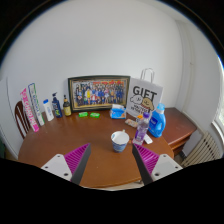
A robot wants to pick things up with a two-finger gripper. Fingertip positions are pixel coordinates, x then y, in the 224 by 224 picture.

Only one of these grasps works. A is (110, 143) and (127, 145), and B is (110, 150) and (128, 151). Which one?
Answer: A

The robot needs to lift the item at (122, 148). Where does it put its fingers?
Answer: [[110, 145], [128, 146]]

